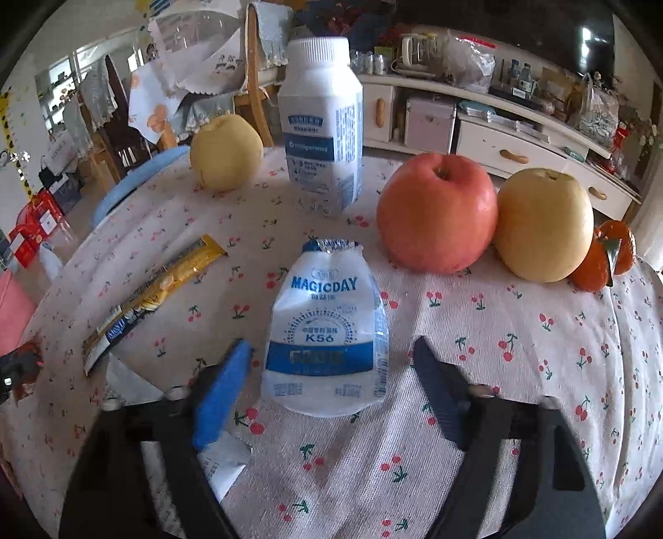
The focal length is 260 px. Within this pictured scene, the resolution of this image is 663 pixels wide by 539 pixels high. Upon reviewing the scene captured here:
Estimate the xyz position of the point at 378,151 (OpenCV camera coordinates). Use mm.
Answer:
(219, -595, 1123)

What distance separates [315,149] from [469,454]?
17.5 centimetres

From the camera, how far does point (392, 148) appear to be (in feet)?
3.51

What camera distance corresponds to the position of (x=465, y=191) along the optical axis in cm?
11.3

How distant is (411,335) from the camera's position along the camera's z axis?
0.430 ft

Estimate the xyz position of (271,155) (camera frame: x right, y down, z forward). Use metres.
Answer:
(-0.078, -0.149, 0.289)

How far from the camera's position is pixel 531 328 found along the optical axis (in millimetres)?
123

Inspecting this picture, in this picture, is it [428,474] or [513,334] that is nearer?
[428,474]

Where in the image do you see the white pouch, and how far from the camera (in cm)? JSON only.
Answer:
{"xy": [327, 332], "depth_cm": 11.3}

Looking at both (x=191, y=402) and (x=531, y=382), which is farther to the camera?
(x=531, y=382)

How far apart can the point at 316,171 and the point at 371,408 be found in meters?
0.15

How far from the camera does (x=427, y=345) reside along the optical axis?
0.333ft

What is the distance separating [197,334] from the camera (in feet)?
0.45

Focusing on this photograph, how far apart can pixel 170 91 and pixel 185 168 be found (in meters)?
0.99

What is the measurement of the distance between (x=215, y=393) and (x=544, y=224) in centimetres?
18.7

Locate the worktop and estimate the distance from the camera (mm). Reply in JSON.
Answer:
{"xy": [539, 353], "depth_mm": 112}

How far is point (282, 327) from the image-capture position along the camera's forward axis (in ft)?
0.38

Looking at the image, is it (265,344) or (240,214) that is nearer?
(265,344)

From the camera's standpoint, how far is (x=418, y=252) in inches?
5.40
